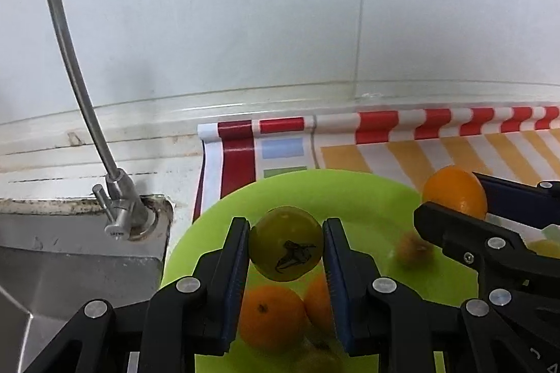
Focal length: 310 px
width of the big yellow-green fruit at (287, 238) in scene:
28 mm
